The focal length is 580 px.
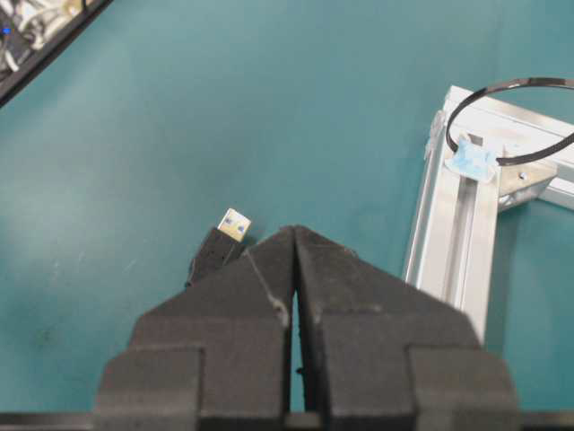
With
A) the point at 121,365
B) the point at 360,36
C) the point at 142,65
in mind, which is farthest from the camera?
the point at 360,36

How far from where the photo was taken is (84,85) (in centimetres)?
28.6

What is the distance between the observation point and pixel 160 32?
0.32 meters

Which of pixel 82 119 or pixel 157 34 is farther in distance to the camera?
pixel 157 34

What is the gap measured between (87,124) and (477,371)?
0.791 feet

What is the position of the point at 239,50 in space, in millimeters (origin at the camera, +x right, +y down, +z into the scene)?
(-24, -94, 318)

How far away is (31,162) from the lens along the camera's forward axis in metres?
0.26

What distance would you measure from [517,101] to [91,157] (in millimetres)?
232

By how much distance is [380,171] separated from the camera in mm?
286

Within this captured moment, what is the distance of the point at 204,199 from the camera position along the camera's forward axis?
260 mm

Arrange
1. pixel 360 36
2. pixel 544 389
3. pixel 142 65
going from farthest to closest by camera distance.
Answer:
1. pixel 360 36
2. pixel 142 65
3. pixel 544 389

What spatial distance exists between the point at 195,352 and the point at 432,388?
2.9 cm

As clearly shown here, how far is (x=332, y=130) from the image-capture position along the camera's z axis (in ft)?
0.97

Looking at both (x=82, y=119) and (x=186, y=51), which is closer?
(x=82, y=119)

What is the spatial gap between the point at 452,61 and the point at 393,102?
2.24 inches

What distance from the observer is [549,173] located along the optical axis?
0.27 meters

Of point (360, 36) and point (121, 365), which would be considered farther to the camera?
point (360, 36)

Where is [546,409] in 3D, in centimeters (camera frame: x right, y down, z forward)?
(10.5, 7.4, 23.2)

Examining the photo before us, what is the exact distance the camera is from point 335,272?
10.4 centimetres

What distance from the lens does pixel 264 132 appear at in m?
0.29

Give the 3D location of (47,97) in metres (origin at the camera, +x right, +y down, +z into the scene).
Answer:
(-0.112, -0.060, 0.277)

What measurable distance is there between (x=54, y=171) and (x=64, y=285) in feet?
0.19

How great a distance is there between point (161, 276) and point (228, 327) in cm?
16.4
